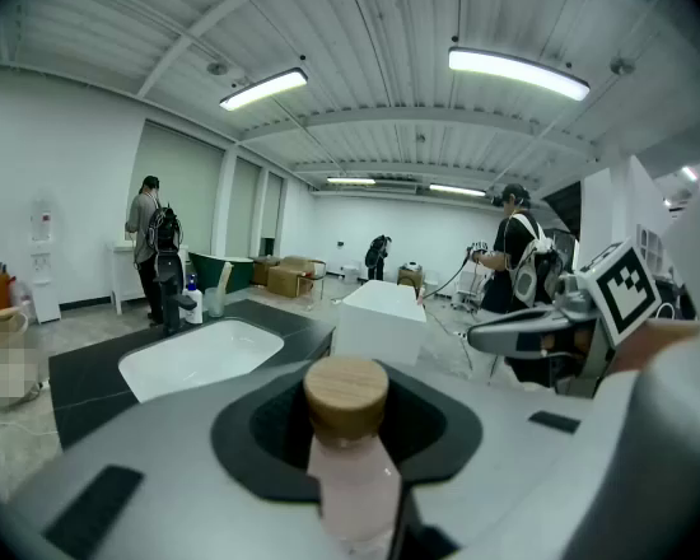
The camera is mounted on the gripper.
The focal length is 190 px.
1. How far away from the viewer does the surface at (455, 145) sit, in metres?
Looks like 2.306 m.
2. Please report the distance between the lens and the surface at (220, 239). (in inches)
115.2 in or so.
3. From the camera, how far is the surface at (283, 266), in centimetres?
Around 334.5 cm.
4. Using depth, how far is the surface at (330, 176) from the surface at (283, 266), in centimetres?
Straight line: 269.4 cm.
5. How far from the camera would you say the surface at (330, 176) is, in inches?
It's roughly 173.1 in from the lens.
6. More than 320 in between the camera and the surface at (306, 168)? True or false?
False.
